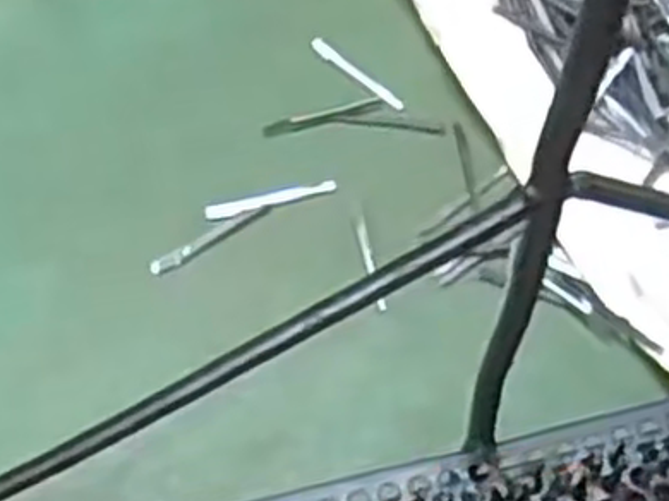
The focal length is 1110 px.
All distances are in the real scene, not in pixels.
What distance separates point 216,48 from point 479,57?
150 mm

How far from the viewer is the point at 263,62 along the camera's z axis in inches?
25.16

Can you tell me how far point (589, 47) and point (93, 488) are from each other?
0.32 metres

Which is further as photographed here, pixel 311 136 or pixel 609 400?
pixel 311 136

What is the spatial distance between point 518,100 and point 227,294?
19.0 cm

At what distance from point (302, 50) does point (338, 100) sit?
0.04 meters

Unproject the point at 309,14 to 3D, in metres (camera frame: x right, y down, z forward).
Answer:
(-0.014, -0.136, 0.650)

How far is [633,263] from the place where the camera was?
537 mm

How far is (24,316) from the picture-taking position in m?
0.55

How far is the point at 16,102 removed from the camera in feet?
2.04

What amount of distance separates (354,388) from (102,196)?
0.18 meters

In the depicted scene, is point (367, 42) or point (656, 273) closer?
point (656, 273)

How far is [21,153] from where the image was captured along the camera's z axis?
23.64 inches

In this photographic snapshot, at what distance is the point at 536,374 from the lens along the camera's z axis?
0.52m

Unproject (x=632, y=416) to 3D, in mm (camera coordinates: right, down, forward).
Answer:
(117, 65, 430)

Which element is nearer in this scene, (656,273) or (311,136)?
(656,273)

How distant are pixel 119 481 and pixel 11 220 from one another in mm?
165

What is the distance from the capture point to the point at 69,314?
21.65 inches

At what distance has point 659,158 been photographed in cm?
59.4

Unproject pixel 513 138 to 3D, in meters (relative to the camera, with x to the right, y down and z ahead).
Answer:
(0.096, -0.060, 0.592)

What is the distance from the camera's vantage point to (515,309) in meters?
0.34
